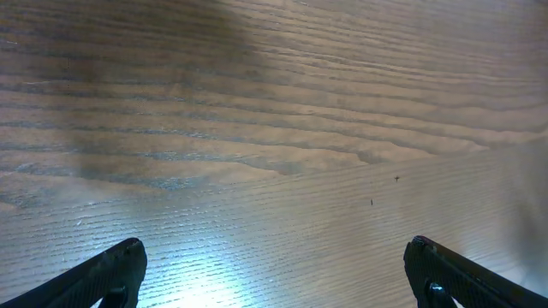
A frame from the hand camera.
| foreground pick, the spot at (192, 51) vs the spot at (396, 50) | the spot at (192, 51) |
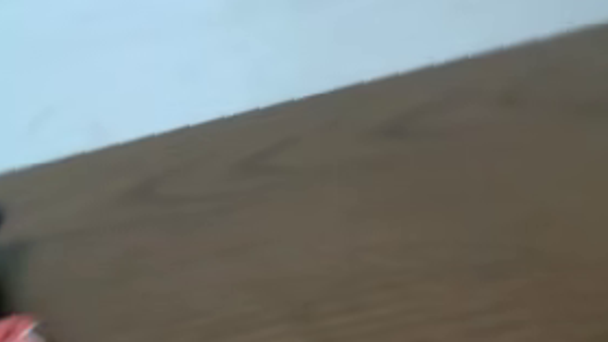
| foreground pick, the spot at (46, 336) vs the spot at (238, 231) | the spot at (46, 336) |
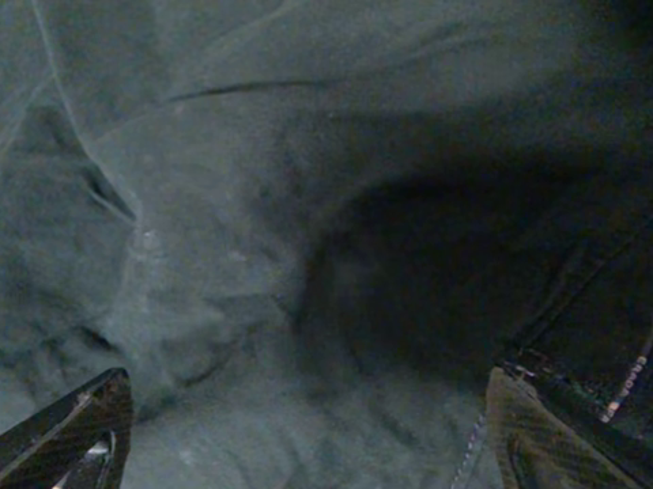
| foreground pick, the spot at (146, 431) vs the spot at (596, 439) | the spot at (596, 439) |
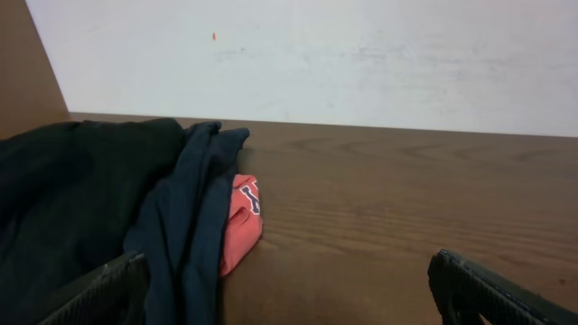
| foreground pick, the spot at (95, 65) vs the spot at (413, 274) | the spot at (413, 274) |
